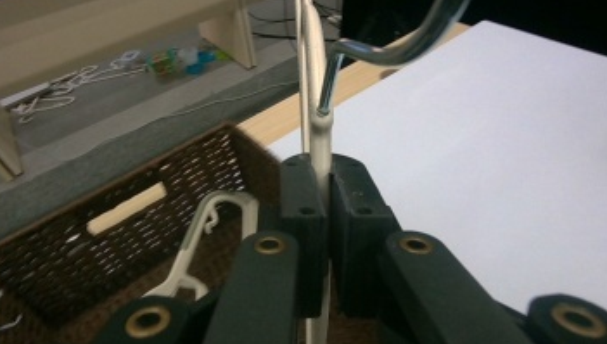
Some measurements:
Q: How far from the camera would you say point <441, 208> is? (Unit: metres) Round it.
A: ~0.44 metres
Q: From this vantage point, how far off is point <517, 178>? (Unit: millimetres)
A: ~463 millimetres
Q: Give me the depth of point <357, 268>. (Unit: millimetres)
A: ~82 millimetres
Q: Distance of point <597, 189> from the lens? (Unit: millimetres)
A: ~444 millimetres
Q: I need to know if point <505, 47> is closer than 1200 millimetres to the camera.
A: Yep
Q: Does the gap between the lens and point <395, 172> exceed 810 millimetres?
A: Nope
